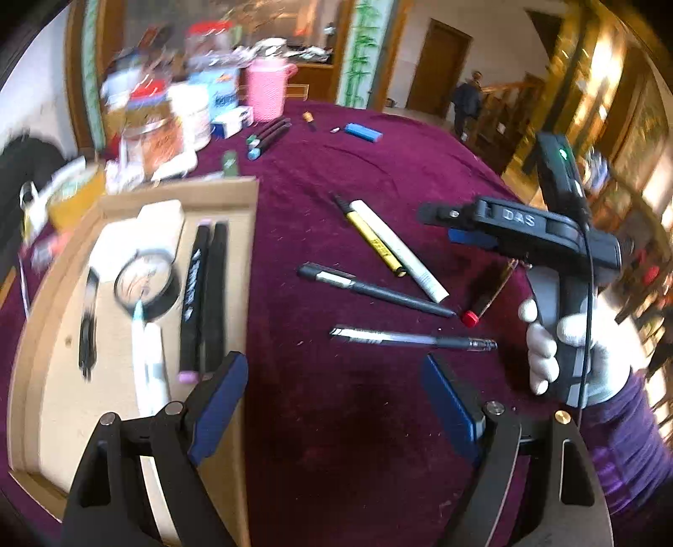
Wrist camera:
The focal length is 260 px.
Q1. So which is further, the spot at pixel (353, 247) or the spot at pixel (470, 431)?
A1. spot at pixel (353, 247)

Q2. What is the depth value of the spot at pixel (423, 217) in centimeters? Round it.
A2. 20

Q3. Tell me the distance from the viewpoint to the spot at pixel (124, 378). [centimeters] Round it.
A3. 13

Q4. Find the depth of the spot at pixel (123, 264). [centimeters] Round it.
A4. 17

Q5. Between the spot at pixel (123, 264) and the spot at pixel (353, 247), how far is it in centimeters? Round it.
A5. 22

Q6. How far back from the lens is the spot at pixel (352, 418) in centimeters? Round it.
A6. 15

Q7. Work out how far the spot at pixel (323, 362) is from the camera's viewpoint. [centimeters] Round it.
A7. 17

